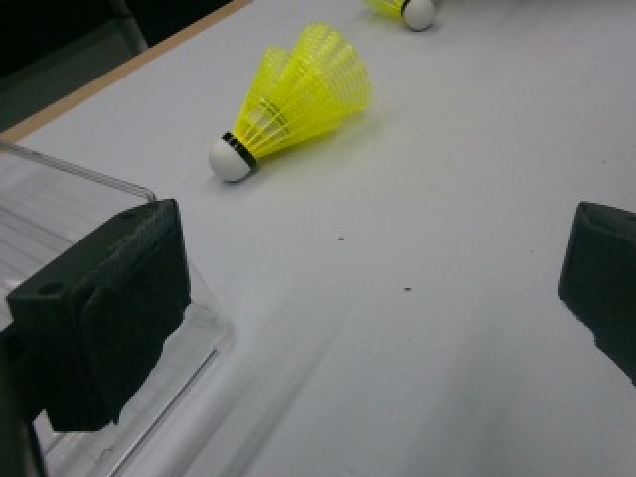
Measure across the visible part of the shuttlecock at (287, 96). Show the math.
Actual span ~ 9.9 cm
Endpoints: (223, 135), (358, 55)
Span in the image = sqrt((358 - 223)**2 + (135 - 55)**2) = 157 px
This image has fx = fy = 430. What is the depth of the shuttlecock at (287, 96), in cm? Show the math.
Depth = focal length * actual span / span in the image = 430 * 9.9 / 157 = 27.1 cm
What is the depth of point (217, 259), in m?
0.230
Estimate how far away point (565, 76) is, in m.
0.295
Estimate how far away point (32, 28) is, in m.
1.485
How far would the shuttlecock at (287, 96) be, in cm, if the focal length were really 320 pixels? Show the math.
Depth = focal length * actual span / span in the image = 320 * 9.9 / 157 = 20.2 cm
